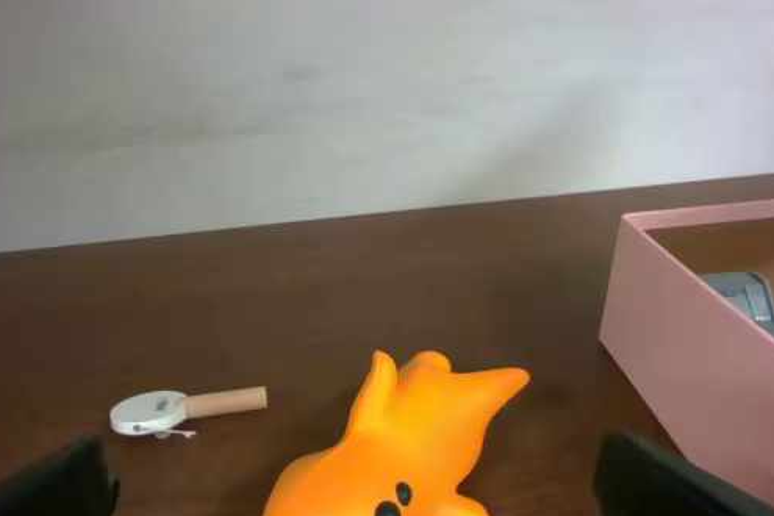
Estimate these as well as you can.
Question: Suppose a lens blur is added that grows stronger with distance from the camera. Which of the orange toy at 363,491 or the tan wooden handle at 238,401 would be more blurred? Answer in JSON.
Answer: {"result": "the tan wooden handle"}

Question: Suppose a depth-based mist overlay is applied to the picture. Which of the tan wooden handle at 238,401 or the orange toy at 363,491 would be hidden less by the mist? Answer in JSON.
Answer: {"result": "the orange toy"}

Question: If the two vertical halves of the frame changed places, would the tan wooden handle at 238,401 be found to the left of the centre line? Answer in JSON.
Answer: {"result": "no"}

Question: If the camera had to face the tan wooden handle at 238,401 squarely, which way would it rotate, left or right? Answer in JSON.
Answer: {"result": "left"}

